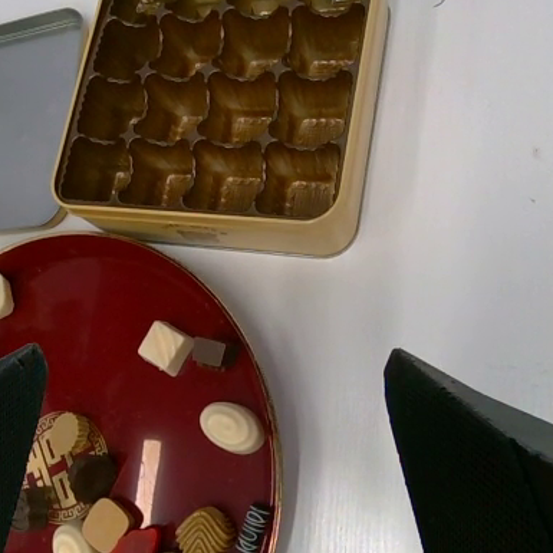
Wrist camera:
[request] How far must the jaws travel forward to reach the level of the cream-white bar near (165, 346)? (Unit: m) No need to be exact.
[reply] 0.11 m
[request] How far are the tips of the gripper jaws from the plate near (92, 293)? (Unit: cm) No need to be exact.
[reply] 25 cm
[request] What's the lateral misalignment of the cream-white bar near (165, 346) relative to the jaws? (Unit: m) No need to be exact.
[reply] 0.03 m left
